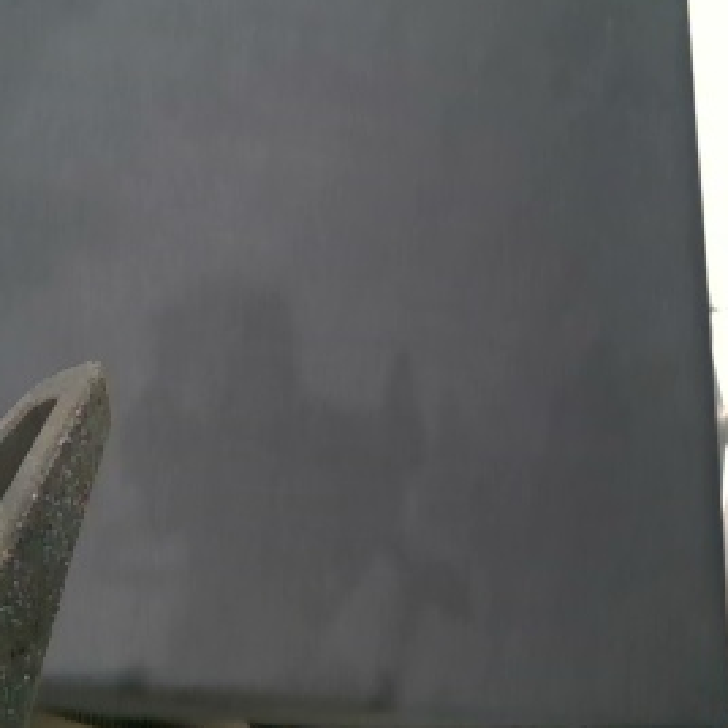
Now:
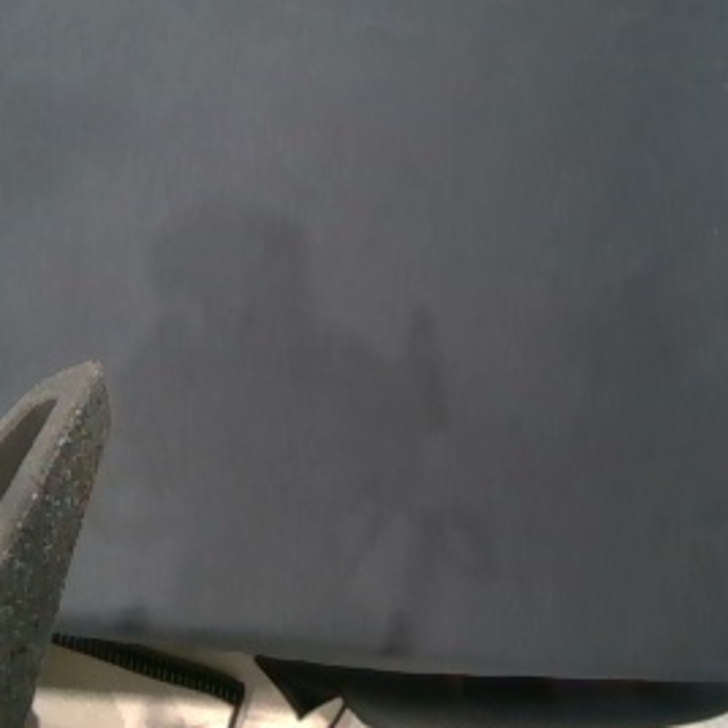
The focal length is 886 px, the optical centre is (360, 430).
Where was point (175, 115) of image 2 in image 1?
[160, 209]
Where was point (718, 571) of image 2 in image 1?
[679, 621]
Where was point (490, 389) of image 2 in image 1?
[457, 454]
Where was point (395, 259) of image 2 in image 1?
[366, 335]
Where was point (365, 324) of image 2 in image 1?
[339, 396]
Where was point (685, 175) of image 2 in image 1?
[635, 250]
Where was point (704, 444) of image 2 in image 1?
[662, 500]
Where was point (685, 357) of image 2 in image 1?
[641, 419]
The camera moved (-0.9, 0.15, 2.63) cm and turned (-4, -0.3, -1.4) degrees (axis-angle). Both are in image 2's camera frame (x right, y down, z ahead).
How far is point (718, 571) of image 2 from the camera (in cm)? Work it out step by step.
Match in image 1: (679, 621)
Lens distortion: small
Corrected for the turn = (679, 621) rotated by (4, 0.3, 1.4) degrees = (676, 565)
Shift in x = 676 - 718 = -42 px
Pixels from centre = 676 - 360 = 316 px
Depth = (focal length * move right - pixels from centre * move ahead) / shift = (886 * (-0.9) - 316 * 2.63) / (-42) = (-797.4 - 831.08) / (-42) = -1628.48 / (-42) = 38.8 cm
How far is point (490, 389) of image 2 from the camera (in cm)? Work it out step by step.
Match in image 1: (457, 454)
Lens distortion: small
Corrected for the turn = (457, 454) rotated by (4, 0.3, 1.4) degrees = (462, 395)
Shift in x = 462 - 490 = -28 px
Pixels from centre = 462 - 360 = 102 px
Depth = (focal length * move right - pixels from centre * move ahead) / shift = (886 * (-0.9) - 102 * 2.63) / (-28) = (-797.4 - 268.26) / (-28) = -1065.66 / (-28) = 38.1 cm
